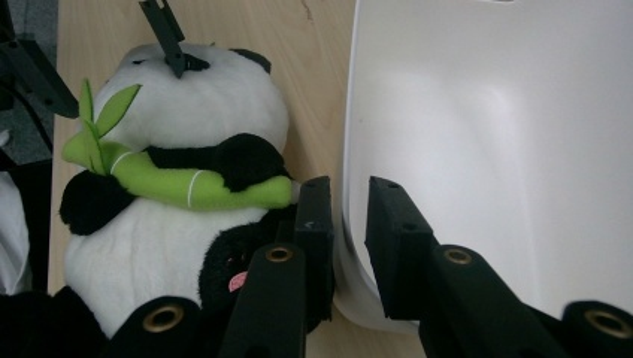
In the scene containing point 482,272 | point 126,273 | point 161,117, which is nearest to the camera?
point 482,272

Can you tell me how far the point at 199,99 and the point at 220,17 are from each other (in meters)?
0.226

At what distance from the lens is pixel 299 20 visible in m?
0.365

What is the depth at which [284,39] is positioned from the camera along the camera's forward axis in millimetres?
350

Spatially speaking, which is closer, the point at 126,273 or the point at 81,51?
the point at 126,273

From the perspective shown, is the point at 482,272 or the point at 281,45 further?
the point at 281,45

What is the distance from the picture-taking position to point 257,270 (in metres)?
0.064

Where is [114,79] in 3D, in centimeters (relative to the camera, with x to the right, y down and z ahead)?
(-11.4, -5.6, 18.3)

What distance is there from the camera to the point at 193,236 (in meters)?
0.151

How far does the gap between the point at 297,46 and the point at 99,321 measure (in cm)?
29.9

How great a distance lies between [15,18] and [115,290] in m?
1.649

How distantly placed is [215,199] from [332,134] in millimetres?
169

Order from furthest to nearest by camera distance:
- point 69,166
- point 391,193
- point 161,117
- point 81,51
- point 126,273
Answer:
point 81,51
point 69,166
point 161,117
point 126,273
point 391,193

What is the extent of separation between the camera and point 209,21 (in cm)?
35.5

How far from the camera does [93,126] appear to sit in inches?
5.81

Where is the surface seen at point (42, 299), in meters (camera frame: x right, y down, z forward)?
(-0.115, 0.051, 0.136)

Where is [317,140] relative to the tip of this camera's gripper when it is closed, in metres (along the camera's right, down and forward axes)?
(-0.008, -0.041, 0.184)

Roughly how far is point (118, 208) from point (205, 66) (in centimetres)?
10.2

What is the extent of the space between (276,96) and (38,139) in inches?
45.86

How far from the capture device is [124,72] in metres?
0.185

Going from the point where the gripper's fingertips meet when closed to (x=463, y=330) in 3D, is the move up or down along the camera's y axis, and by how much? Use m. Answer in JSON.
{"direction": "down", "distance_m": 0.019}

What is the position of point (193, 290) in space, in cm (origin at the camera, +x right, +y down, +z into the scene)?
(-5.5, 5.0, 14.4)

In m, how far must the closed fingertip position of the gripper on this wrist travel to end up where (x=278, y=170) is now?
0.058

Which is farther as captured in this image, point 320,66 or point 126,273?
point 320,66

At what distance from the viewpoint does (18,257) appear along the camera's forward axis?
325 millimetres

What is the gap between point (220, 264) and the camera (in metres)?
0.144

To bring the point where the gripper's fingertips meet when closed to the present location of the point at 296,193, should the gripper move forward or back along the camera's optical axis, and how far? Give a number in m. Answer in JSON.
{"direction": "forward", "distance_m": 0.053}
